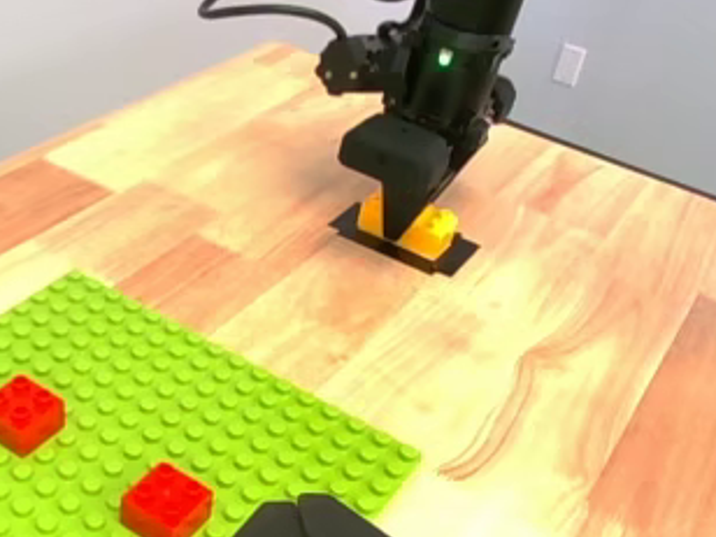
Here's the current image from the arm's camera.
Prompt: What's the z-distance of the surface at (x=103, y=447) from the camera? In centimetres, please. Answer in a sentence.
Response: The depth of the surface at (x=103, y=447) is 45.6 centimetres.

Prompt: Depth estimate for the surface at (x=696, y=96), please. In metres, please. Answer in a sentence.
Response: Relative to the camera, the surface at (x=696, y=96) sits at a depth of 2.654 metres.

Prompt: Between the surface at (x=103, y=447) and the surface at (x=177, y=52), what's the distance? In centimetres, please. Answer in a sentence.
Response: A string stretched from the surface at (x=103, y=447) to the surface at (x=177, y=52) would measure 134.8 centimetres.

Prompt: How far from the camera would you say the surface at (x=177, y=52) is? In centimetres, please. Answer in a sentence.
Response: The surface at (x=177, y=52) sits 169.7 centimetres from the camera.

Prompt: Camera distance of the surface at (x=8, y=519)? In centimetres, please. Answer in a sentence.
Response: The estimated depth of the surface at (x=8, y=519) from the camera is 40.1 centimetres.

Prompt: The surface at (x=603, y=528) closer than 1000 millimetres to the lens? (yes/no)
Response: Yes

